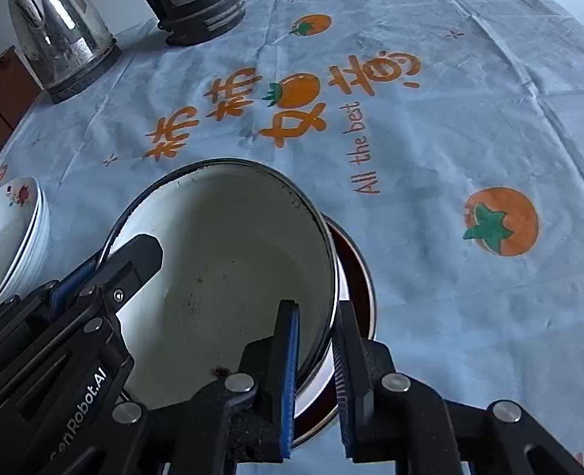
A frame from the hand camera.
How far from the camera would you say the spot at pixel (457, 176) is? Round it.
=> 24 centimetres
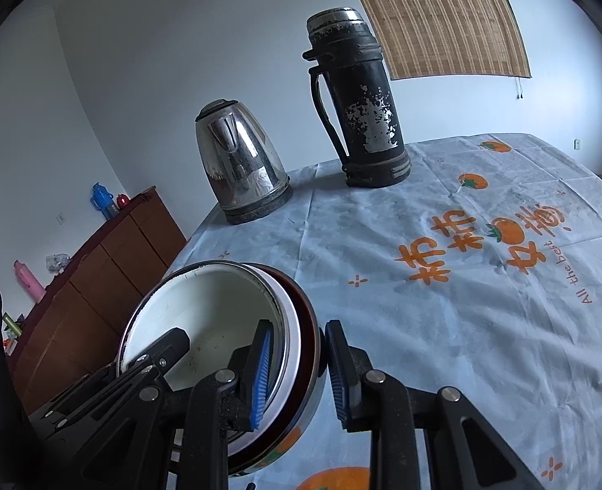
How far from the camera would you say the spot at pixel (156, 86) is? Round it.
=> 148 centimetres
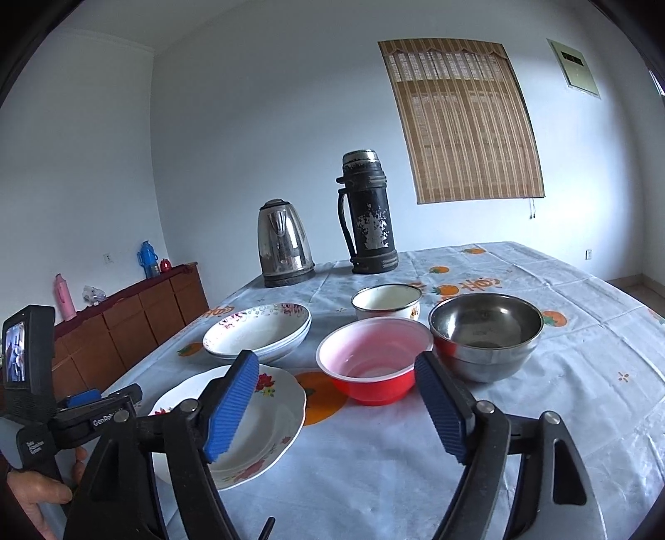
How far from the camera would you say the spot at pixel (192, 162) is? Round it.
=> 202 centimetres
